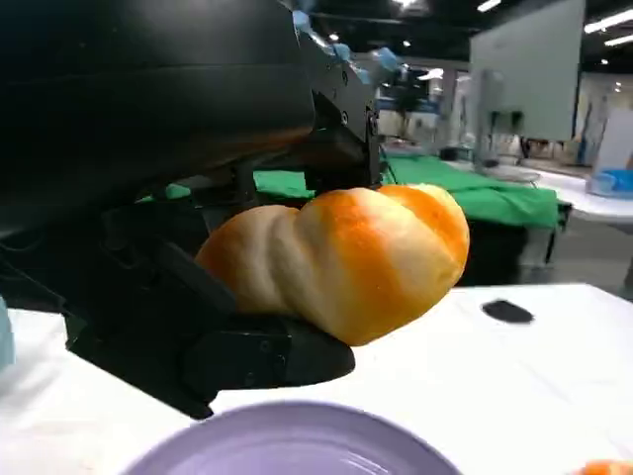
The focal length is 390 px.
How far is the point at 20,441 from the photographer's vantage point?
0.823 ft

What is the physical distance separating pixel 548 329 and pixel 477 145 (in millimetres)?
629

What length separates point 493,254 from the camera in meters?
0.683

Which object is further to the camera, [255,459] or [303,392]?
[303,392]

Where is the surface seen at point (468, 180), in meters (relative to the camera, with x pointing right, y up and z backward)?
(0.280, 0.112, -0.743)

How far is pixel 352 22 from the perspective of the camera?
3299 millimetres

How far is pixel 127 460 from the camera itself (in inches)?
9.48

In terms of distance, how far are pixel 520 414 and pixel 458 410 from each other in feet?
0.156

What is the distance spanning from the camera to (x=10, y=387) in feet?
0.986

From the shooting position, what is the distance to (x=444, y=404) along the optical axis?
0.304 metres

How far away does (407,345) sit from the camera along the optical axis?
1.268 feet

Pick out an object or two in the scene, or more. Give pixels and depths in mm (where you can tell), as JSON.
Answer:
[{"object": "roll", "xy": [347, 257]}, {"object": "plate", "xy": [287, 440], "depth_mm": 242}]

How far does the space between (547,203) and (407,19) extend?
10.710 ft

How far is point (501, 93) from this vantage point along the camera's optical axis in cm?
89.2

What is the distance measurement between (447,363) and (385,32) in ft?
11.675

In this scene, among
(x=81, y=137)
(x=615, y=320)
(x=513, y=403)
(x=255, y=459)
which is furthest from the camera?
(x=615, y=320)

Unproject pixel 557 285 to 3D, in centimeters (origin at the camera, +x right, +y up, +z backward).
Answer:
(33.9, -6.7, -55.7)
